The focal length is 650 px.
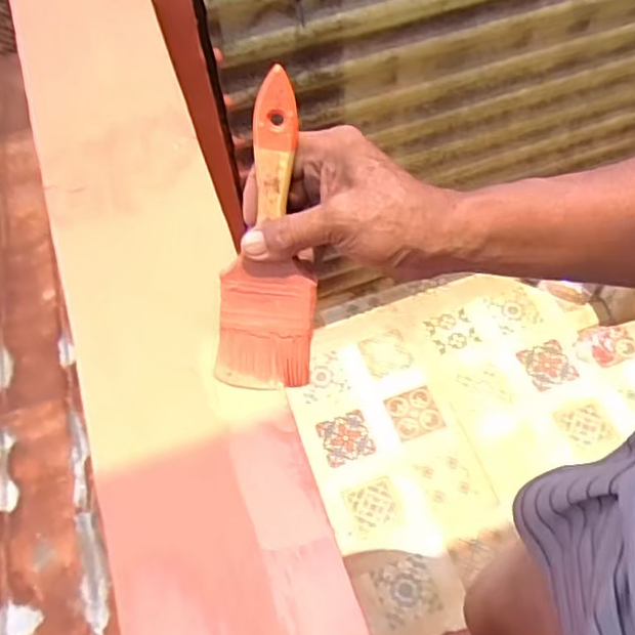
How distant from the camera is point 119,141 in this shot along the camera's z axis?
0.571 m

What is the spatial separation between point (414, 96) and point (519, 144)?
0.292 metres

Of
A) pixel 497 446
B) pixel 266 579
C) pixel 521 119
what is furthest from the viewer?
pixel 497 446

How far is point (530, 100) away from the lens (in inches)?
46.28

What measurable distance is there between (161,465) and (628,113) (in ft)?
4.093

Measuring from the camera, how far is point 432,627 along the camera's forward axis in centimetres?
122.4

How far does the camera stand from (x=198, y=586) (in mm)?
376

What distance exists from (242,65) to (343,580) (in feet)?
2.525

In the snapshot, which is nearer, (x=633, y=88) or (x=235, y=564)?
(x=235, y=564)

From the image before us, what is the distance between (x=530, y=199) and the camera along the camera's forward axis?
38.5 cm

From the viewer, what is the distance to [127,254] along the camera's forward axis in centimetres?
51.7

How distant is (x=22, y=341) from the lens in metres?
2.029

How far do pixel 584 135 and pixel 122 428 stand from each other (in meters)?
1.178

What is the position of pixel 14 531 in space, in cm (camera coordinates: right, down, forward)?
(-77.5, 54.7, 166.2)

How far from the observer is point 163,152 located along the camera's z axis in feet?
1.837

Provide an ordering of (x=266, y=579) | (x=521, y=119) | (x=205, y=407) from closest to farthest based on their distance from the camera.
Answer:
(x=266, y=579)
(x=205, y=407)
(x=521, y=119)

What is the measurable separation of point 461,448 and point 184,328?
1045 mm

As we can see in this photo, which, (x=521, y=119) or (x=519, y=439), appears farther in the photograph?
(x=519, y=439)

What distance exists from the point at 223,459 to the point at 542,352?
48.30 inches

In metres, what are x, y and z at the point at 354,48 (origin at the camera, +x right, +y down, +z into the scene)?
(0.056, -0.403, 0.972)

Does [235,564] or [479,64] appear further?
[479,64]

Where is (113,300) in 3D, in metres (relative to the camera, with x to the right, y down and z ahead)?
(-0.157, -0.013, 0.499)

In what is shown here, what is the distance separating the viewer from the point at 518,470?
1.363m
